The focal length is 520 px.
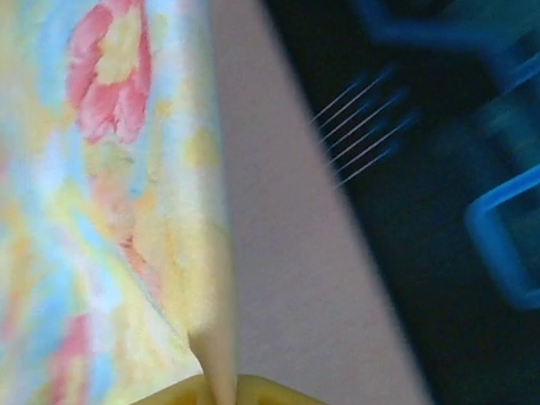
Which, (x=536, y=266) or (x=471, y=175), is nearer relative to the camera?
(x=536, y=266)

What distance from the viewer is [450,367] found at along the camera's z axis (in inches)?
25.12

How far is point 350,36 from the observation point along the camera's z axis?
29.10 inches

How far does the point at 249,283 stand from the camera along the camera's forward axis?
0.557 meters

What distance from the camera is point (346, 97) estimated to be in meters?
0.744

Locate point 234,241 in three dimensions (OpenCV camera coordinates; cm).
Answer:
(-4.0, 4.3, 57.1)

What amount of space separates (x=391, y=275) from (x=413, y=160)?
0.153m

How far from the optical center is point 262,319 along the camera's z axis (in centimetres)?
54.4

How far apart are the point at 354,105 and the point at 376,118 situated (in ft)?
0.142

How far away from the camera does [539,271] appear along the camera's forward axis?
56.6 centimetres

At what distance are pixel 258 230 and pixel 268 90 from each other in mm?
238

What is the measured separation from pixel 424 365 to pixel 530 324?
0.144 m

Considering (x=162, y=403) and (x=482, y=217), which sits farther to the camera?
(x=482, y=217)

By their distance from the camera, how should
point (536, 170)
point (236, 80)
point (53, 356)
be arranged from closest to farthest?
point (53, 356) < point (536, 170) < point (236, 80)

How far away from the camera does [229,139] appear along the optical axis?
645mm

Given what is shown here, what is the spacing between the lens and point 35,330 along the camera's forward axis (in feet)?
1.114

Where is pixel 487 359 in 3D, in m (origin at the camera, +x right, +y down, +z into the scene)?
(0.245, 0.178, 0.606)

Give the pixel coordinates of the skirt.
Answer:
(89, 179)
